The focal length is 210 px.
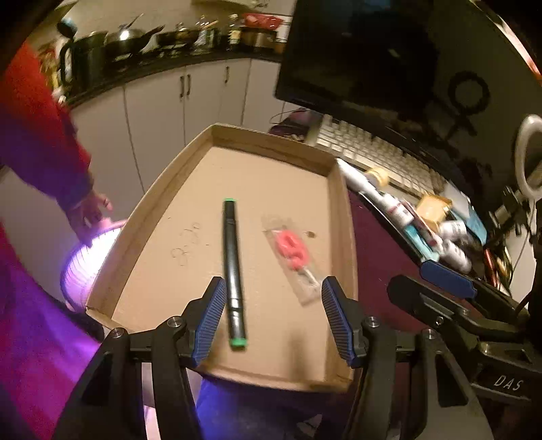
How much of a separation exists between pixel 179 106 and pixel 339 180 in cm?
103.7

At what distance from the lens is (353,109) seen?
361 mm

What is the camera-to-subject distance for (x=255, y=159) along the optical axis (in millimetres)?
304

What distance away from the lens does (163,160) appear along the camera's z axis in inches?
39.87

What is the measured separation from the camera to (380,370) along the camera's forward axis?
49 mm

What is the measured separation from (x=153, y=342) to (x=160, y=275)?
0.391 feet

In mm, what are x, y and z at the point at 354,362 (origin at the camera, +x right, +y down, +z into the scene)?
(31, 50, 62)

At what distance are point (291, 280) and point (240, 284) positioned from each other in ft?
0.16

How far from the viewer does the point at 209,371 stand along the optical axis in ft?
0.32

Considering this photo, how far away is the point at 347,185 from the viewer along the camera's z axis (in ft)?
1.03

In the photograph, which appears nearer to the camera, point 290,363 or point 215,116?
point 290,363

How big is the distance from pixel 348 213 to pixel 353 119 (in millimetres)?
286

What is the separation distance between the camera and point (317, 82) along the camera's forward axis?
1.112 feet

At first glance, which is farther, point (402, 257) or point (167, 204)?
point (402, 257)

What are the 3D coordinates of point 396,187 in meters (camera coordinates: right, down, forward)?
(0.241, -0.080, 0.342)

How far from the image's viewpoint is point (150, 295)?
0.15m

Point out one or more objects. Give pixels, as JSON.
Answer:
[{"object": "clear packet", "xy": [293, 257]}, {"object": "monitor", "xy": [358, 51]}]

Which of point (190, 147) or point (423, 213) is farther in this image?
point (423, 213)
